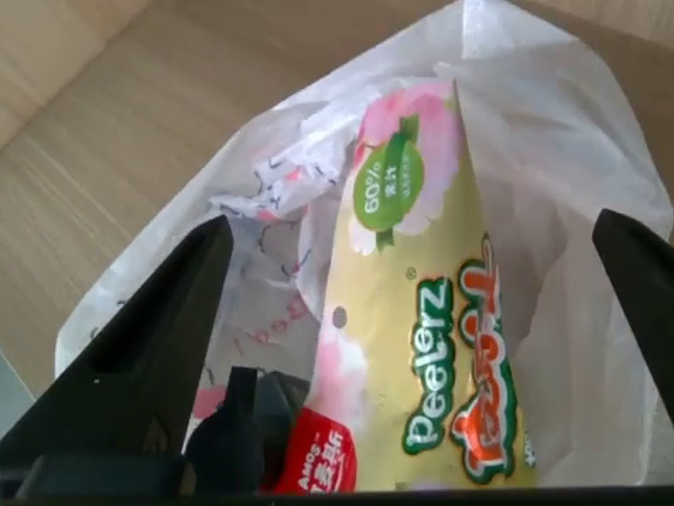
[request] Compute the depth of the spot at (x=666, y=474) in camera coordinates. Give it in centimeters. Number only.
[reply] 23.7
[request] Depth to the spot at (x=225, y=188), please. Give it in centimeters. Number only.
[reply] 26.9
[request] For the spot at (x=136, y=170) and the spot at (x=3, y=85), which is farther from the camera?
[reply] spot at (x=3, y=85)
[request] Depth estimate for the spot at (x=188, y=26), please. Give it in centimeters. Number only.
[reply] 43.5
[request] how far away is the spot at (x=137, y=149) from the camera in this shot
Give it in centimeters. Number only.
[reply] 39.7
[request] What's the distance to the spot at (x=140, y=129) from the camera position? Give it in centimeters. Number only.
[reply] 40.5
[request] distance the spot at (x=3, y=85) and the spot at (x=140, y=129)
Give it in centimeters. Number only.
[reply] 15.7
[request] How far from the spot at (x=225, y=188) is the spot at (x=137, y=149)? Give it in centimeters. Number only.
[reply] 17.1
